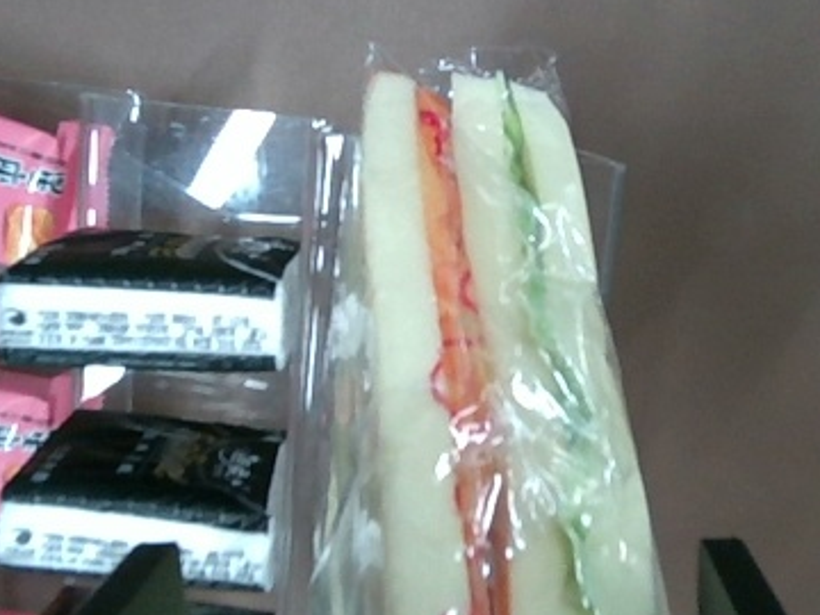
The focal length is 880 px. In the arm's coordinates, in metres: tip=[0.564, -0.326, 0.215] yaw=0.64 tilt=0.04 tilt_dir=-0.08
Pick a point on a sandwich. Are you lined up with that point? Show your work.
Sandwich: at (470, 449)
Going straight down, the gripper lands at: (449, 548)
Gap right in the image ≈ 0.004 m
Gap up in the image ≈ 0.019 m
Image right, in the arm's axes = (cos(yaw), sin(yaw)) = (cos(0.64), sin(0.64)) = (0.802, 0.597)
Image up, in the arm's axes = (-sin(yaw), cos(yaw)) = (-0.597, 0.802)
Move = gap right × image right + gap up × image up = 0.004 × (0.802, 0.597) + 0.019 × (-0.597, 0.802) = (-0.008, 0.018) m
Goal = tip + move = (0.564, -0.326) + (-0.008, 0.018) = (0.556, -0.308) m
Distance to move = √((-0.008)² + 0.018²) = 0.01970 m
Lined up (within 0.02 m)? 0.01970 < 0.02, so yes
